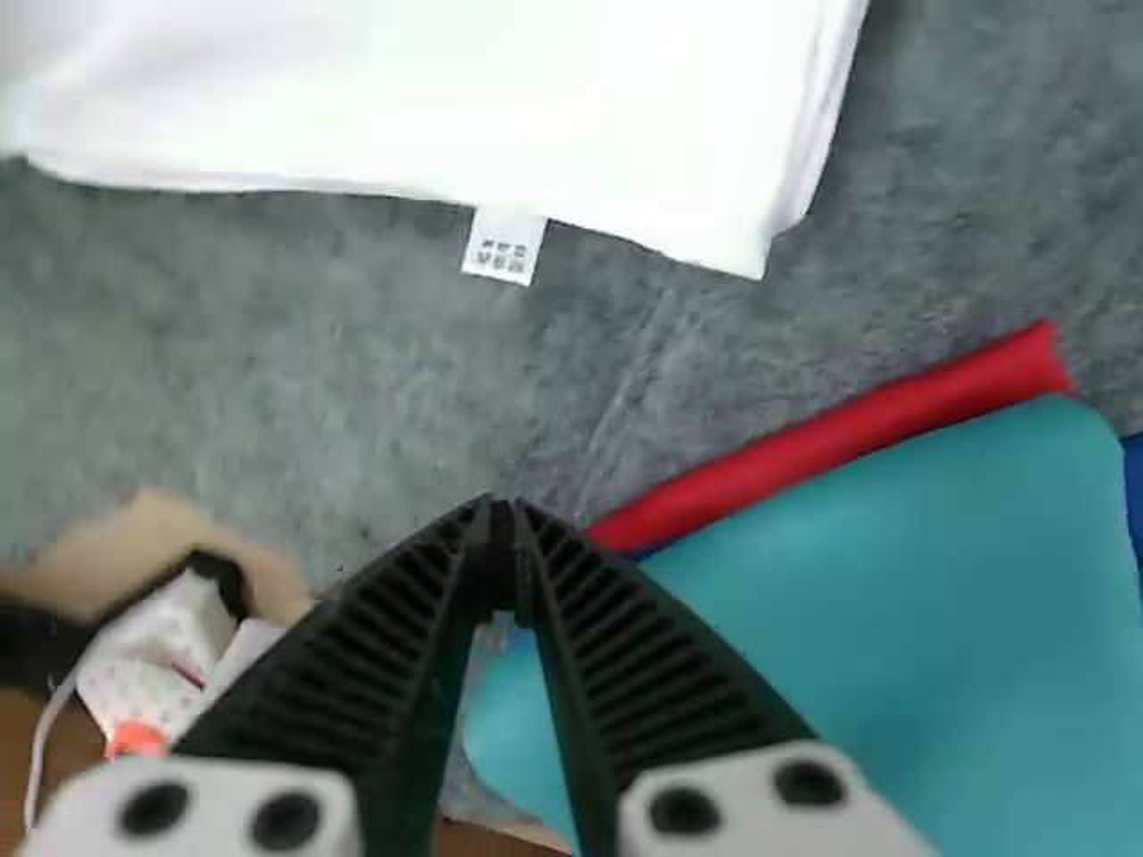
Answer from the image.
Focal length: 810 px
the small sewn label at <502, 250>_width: 16 millimetres.
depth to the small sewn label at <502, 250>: 184 millimetres.
